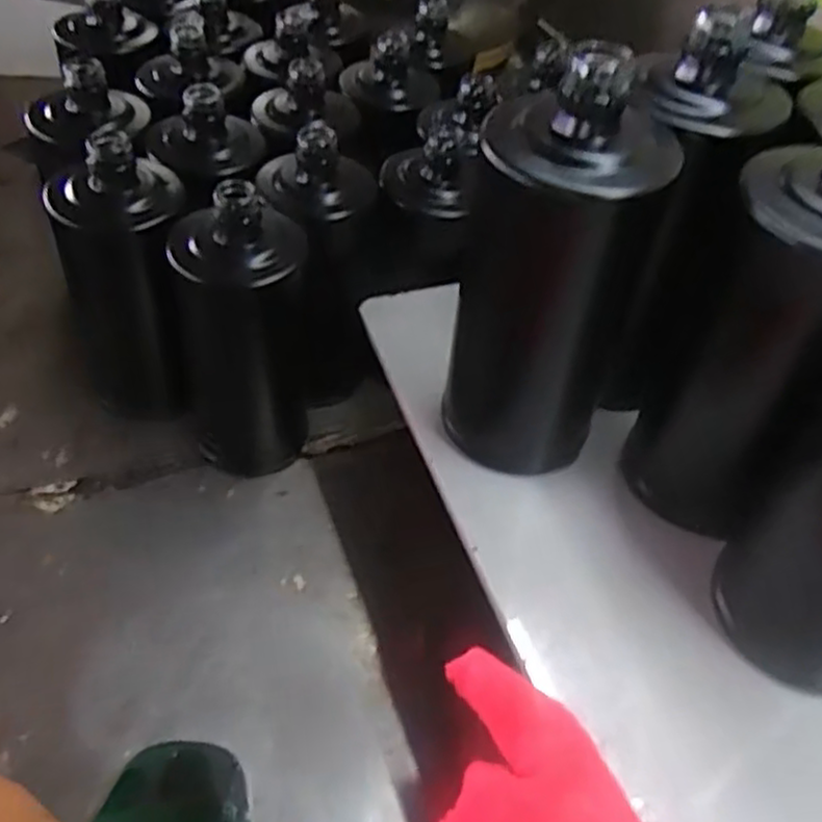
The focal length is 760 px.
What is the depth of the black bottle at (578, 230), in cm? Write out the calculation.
Endpoints: (617, 44), (471, 460)
Physical size ≈ 20.0 cm
Size in pixels = √((617 − 471)² + (460 − 44)²) = 441 px
Depth = focal length × physical size / size in pixels = 760 × 20.0 / 441 = 34.5 cm
